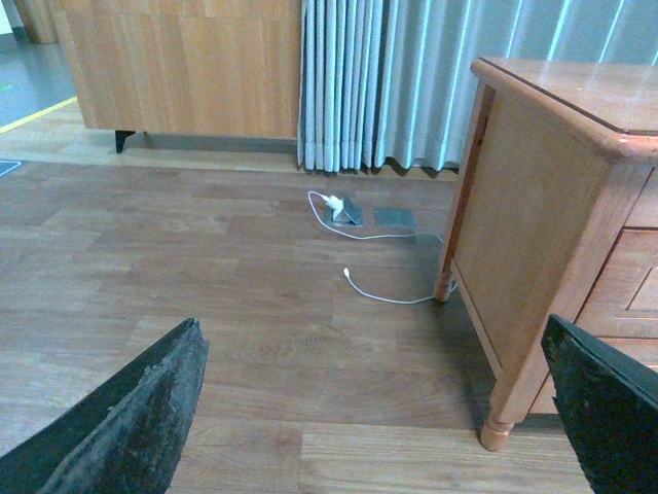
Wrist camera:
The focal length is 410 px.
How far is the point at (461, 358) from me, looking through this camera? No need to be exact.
about 83cm
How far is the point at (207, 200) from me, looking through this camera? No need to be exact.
about 136cm
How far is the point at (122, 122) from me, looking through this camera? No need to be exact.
about 161cm
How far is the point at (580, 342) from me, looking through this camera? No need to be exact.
about 9cm
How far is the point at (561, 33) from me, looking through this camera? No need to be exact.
about 136cm
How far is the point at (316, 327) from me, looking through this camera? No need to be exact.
about 89cm
